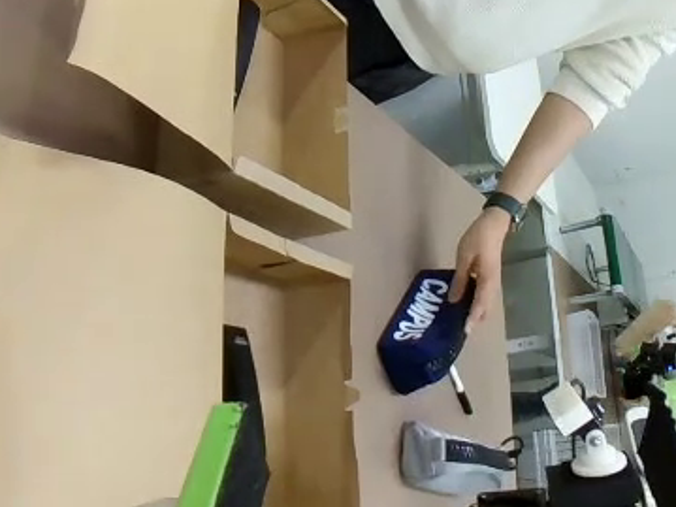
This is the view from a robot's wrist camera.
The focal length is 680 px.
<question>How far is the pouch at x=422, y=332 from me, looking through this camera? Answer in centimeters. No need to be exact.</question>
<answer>87 centimeters</answer>
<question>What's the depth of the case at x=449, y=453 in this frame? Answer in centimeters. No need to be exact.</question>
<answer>83 centimeters</answer>
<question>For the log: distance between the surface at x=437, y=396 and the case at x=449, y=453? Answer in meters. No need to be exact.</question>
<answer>0.14 meters</answer>
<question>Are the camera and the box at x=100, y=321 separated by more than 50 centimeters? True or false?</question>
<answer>false</answer>
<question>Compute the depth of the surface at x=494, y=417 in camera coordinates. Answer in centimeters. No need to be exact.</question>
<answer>114 centimeters</answer>
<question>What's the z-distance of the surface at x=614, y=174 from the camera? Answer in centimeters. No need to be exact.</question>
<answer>396 centimeters</answer>
